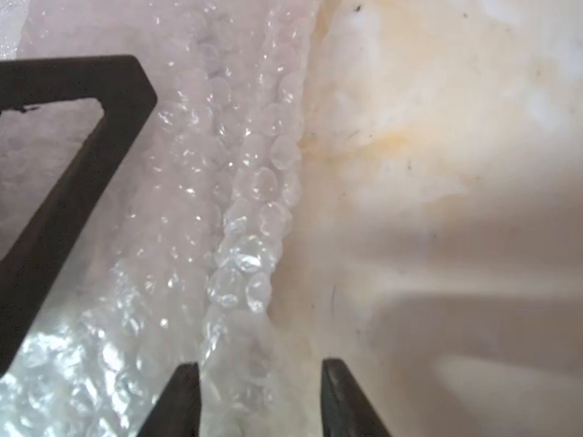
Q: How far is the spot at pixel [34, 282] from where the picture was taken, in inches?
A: 3.3 in
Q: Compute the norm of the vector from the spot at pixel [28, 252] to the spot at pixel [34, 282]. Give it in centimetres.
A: 0.7 cm
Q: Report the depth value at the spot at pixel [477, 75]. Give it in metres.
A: 0.101 m
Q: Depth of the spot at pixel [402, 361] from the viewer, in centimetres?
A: 10.9 cm
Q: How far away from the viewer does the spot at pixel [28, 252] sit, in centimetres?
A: 8.4 cm
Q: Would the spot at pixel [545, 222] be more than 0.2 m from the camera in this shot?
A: No
